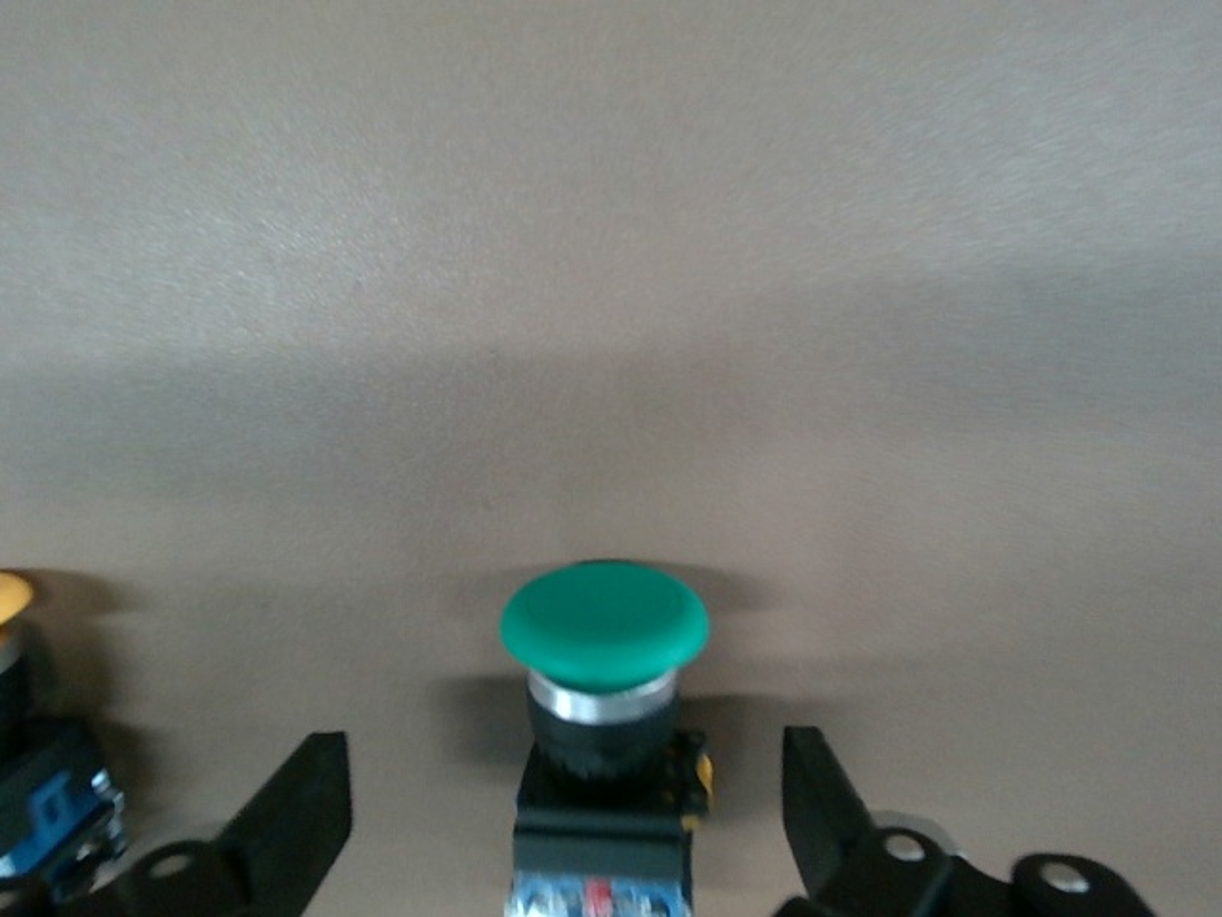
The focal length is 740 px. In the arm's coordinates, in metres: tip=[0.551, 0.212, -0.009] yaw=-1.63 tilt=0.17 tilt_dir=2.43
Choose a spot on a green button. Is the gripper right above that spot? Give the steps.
Green button: pixel (600, 625)
Going straight down, the gripper lands at: (570, 746)
Error right in the picture: about 0.011 m
Error up in the picture: about 0.041 m
Picture right, in the arm's axes = (cos(yaw), sin(yaw)) = (cos(-1.63), sin(-1.63)) = (-0.059, -0.998)
Picture up, in the arm's axes = (-sin(yaw), cos(yaw)) = (0.998, -0.059)
Move = error right * picture right + error up * picture up = 0.011 * (-0.059, -0.998) + 0.041 * (0.998, -0.059) = (0.040, -0.013) m
Goal = tip + move = (0.551, 0.212) + (0.040, -0.013) = (0.591, 0.199) m
Distance to move = sqrt(0.040^2 + (-0.013)^2) = 0.042 m
Lined up (within 0.02 m)? 0.042 >= 0.02, so no
